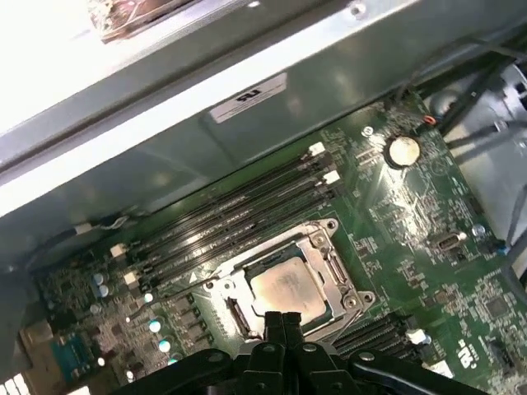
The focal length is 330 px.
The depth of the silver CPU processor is 22 cm.
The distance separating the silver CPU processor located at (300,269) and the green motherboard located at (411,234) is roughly 8 cm.
